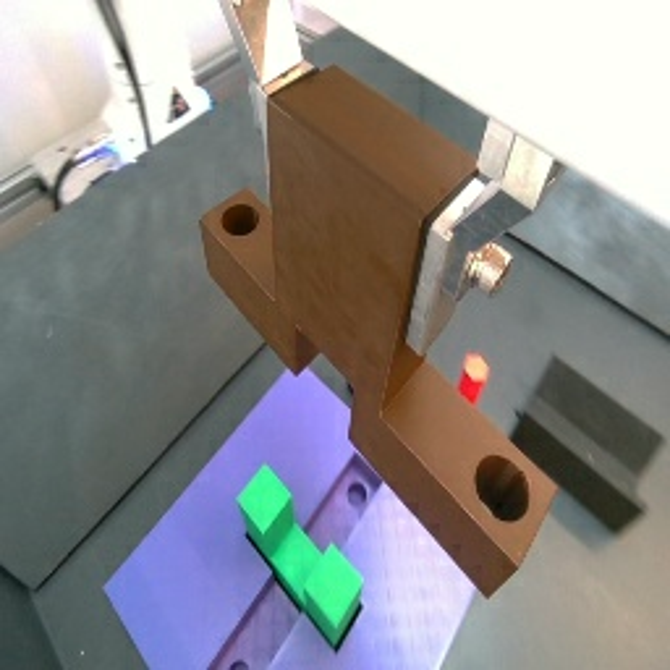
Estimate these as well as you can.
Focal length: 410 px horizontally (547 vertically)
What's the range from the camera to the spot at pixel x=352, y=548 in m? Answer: 0.346 meters, roughly.
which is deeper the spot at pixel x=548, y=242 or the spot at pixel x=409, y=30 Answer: The spot at pixel x=548, y=242 is further.
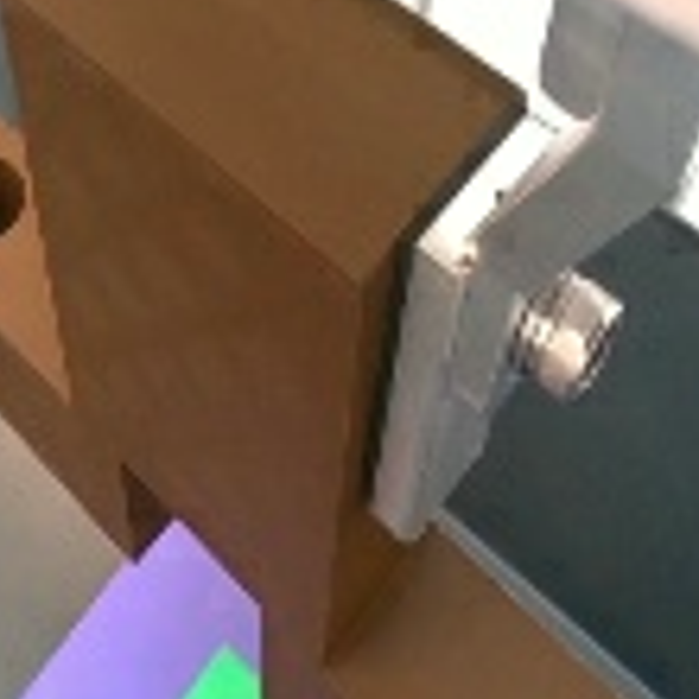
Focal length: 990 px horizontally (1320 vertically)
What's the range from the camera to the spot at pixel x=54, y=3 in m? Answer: 0.126 meters, roughly.
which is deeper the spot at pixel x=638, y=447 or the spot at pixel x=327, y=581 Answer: The spot at pixel x=638, y=447 is further.
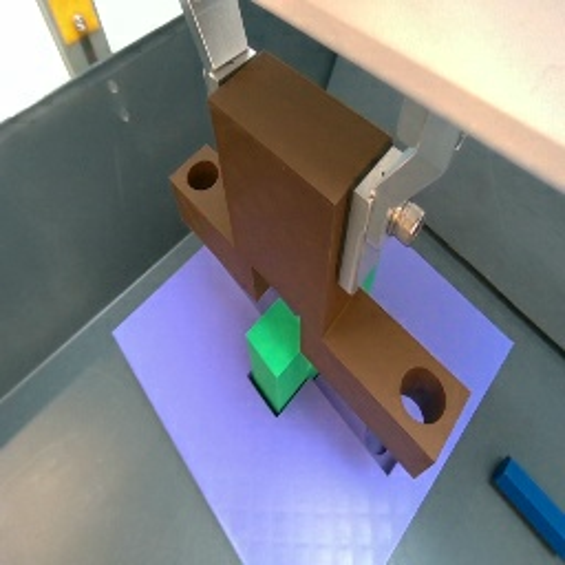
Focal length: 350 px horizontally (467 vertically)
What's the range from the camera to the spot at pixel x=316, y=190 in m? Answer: 0.108 meters, roughly.
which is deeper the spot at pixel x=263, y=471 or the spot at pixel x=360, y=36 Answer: The spot at pixel x=263, y=471 is further.
